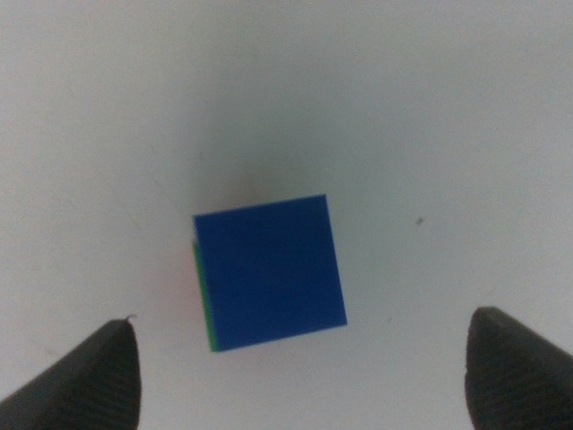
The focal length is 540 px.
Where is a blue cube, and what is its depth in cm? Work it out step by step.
Position in the image: (270, 271)
Edge pixels: (201, 285), (337, 262)
Apparent span = √((337 − 201)² + (285 − 262)²) = 138 px
Physical span ≈ 4.6 cm
Distance = focal length × physical span ÷ apparent span = 540 × 4.6 ÷ 138 = 18.0 cm
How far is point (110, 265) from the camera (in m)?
0.310
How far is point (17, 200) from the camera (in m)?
0.303
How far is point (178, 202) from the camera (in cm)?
31.8
